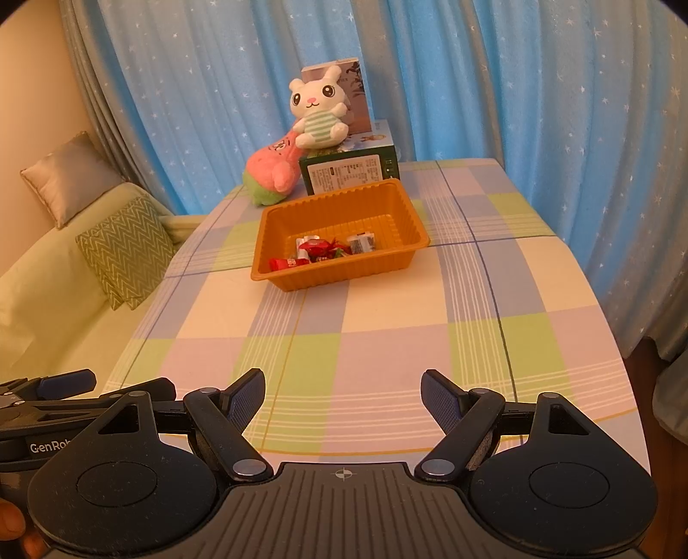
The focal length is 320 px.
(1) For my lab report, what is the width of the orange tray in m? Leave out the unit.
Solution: 0.274
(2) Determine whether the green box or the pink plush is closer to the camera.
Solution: green box
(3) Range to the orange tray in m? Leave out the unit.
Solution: 0.616
